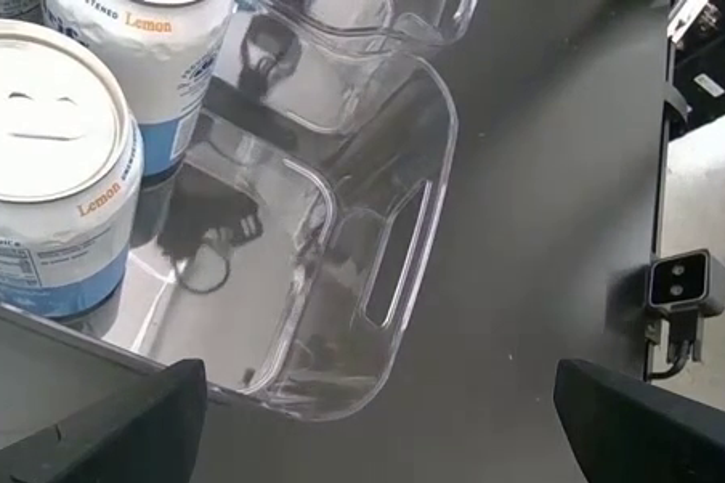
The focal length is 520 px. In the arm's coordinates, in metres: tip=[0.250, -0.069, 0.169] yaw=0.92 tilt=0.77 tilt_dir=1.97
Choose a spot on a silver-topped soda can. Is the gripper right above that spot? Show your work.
Silver-topped soda can: at (13, 135)
Spot straight below the gripper: (211, 423)
Error right in the picture ≈ -0.085 m
Error up in the picture ≈ 0.067 m
Picture right, in the arm's axes = (cos(yaw), sin(yaw)) = (cos(0.92), sin(0.92)) = (0.606, 0.796)
Picture up, in the arm's axes = (-sin(yaw), cos(yaw)) = (-0.796, 0.606)
Move = error right × picture right + error up × picture up = -0.085 × (0.606, 0.796) + 0.067 × (-0.796, 0.606) = (-0.105, -0.027) m
New position = tip + move = (0.250, -0.069) + (-0.105, -0.027) = (0.145, -0.096) m
Length of the move = √((-0.105)² + (-0.027)²) = 0.108 m
Lined up (within 0.02 m)? 0.108 ≥ 0.02, so no
